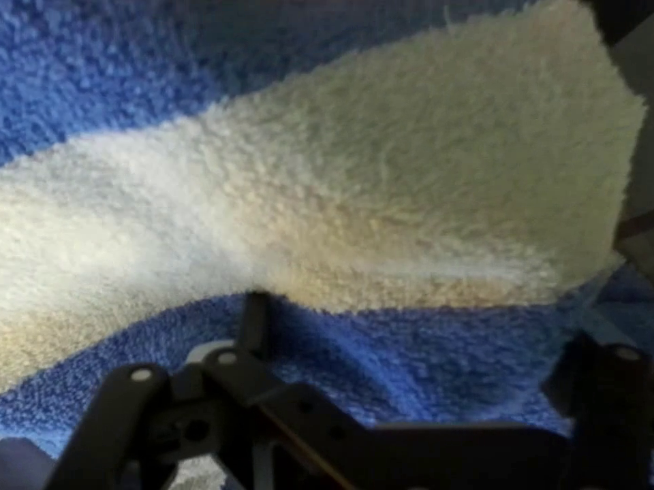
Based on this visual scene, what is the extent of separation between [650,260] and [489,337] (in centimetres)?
16.9

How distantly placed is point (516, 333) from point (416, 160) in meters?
0.053

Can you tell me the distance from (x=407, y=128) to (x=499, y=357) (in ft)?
0.209

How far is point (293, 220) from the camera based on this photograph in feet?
0.413

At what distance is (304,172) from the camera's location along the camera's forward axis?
117mm

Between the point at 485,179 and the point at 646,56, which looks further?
the point at 646,56

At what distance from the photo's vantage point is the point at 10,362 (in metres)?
0.159

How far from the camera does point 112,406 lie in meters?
0.098

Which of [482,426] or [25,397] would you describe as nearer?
[482,426]

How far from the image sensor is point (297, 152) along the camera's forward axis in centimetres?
11.5

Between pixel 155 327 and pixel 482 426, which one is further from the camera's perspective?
pixel 155 327

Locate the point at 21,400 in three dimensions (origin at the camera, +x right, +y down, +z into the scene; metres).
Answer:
(-0.100, 0.051, 0.159)

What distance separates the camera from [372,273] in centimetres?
13.3

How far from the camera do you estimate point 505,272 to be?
12.7 centimetres

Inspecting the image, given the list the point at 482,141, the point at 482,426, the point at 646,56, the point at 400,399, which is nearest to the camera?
the point at 482,426

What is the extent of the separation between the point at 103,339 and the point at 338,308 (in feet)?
0.262

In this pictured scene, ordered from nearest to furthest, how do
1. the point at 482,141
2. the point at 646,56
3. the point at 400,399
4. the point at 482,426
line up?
the point at 482,426, the point at 482,141, the point at 400,399, the point at 646,56

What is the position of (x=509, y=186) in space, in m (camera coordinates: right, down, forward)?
(0.043, -0.014, 0.122)

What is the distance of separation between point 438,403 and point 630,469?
0.199ft

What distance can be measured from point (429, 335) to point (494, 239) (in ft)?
0.100

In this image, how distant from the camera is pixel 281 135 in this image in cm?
11.3

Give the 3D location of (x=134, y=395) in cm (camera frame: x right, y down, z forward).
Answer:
(-4.0, 3.1, 10.1)

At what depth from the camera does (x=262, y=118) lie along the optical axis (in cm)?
11.2
